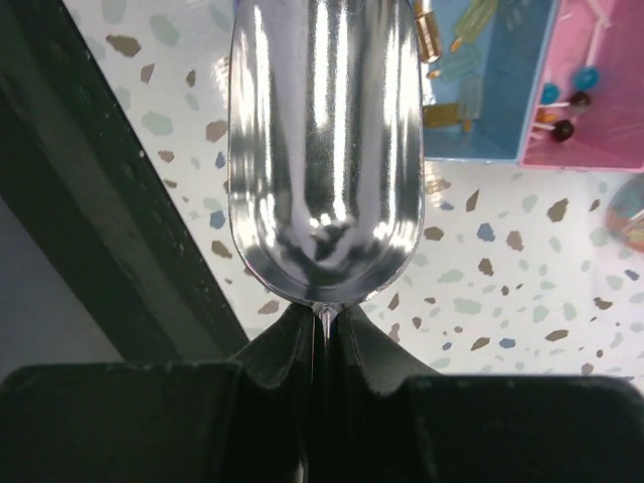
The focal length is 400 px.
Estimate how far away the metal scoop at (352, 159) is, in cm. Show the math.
True size ≈ 5.6 cm
Endpoints: (229, 159), (422, 159)
Apparent size = 422 − 229 = 193 px
Distance from the camera = focal length × true size / apparent size = 400 × 5.6 / 193 = 11.6 cm
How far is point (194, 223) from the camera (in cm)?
30.3
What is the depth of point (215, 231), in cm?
30.7
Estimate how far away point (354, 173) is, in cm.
11.2
